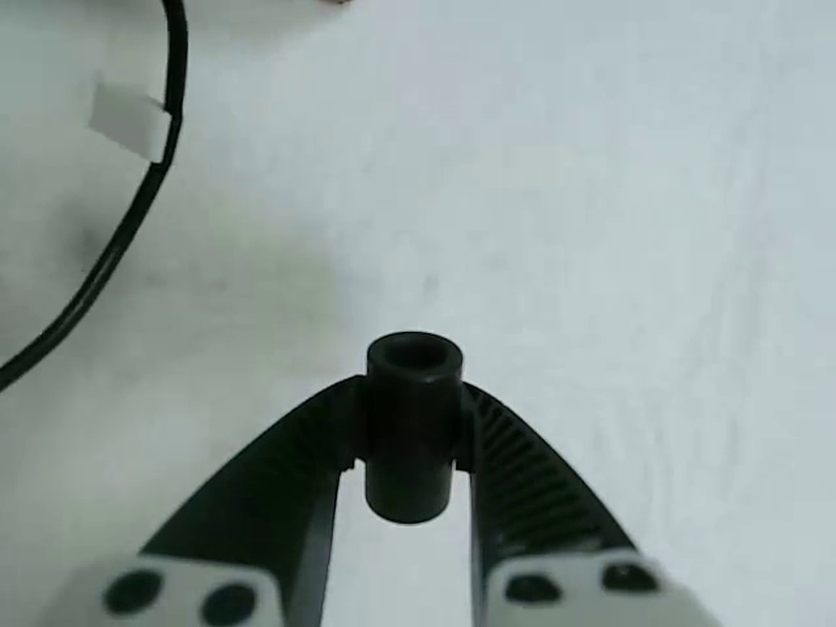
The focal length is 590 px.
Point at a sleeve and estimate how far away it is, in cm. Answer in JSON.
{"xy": [413, 391], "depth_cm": 11.5}
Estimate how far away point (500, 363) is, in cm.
18.0
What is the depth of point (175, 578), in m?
0.075
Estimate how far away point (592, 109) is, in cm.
18.6
